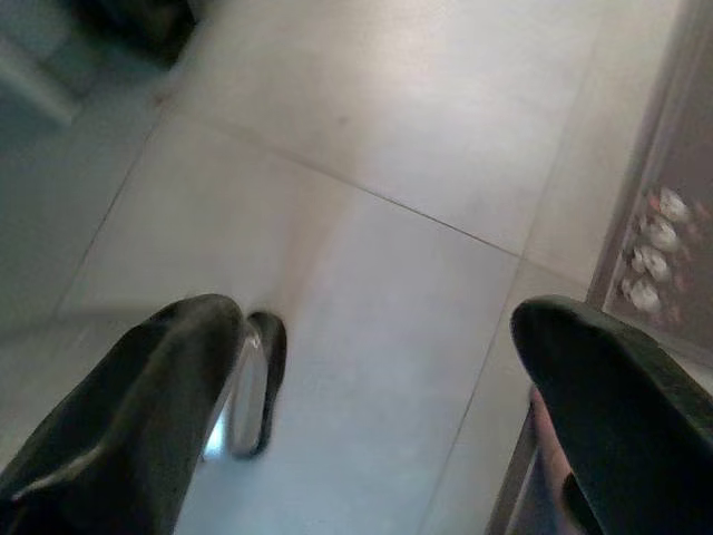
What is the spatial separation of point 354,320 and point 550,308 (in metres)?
0.54

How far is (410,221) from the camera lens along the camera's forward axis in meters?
0.64

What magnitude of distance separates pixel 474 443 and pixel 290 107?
1.760ft

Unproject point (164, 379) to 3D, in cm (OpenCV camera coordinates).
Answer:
(-2.9, 1.7, 6.8)

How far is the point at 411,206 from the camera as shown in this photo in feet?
2.11

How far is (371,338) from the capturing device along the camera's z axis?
2.050 feet

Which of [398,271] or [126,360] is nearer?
[126,360]

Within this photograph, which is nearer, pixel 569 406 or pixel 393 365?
pixel 569 406

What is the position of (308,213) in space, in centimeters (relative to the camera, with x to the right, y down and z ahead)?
(-6.6, -7.4, 62.3)

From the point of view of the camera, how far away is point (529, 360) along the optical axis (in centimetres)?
9.8

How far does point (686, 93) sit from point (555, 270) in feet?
1.19

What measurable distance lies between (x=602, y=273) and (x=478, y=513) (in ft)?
1.26

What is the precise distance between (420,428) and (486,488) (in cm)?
12.3

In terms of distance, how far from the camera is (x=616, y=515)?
0.237 feet

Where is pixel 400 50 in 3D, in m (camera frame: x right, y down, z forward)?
(0.066, -0.319, 0.653)

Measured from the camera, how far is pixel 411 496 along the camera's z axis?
0.61 m

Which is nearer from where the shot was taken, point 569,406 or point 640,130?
point 569,406

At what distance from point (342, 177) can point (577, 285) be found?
14.90 inches

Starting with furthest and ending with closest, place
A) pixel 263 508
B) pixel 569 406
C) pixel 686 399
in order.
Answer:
pixel 263 508 → pixel 569 406 → pixel 686 399

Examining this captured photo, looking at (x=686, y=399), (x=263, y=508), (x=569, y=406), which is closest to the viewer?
(x=686, y=399)

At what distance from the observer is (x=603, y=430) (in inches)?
2.94

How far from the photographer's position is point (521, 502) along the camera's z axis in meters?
0.59

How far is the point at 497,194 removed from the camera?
0.66 meters
